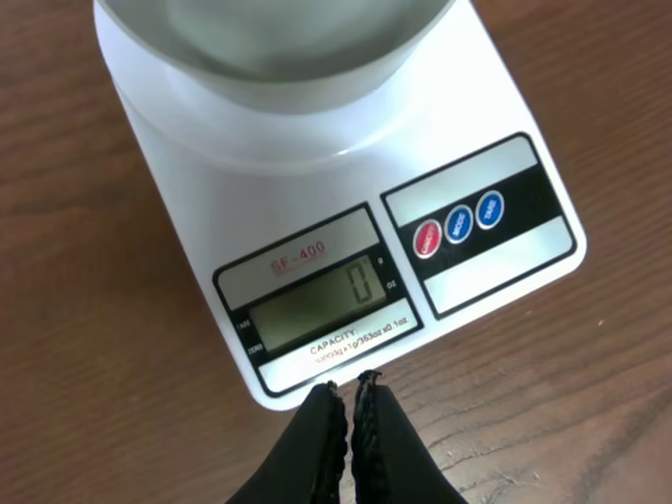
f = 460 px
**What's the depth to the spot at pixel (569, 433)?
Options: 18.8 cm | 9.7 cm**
18.8 cm

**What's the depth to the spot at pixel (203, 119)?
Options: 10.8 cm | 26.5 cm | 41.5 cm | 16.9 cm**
16.9 cm

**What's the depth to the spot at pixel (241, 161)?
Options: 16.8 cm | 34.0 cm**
16.8 cm

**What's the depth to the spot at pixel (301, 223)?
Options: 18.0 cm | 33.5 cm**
18.0 cm

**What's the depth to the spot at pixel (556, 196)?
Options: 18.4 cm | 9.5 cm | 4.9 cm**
18.4 cm

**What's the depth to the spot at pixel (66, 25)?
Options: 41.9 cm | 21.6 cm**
21.6 cm

